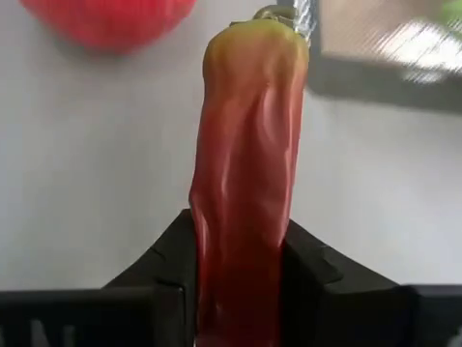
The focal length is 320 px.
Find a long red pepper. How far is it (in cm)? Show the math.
Location: (243, 165)
Opposite edges: (195, 168), (293, 178)
Size in the image = √((293 − 195)² + (178 − 168)²) = 99 px
Real size ≈ 2.6 cm
Distance = focal length × real size / size in the image = 320 × 2.6 / 99 = 8.4 cm
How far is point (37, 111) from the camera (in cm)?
13.8
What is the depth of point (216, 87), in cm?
8.4
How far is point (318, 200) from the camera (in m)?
0.154
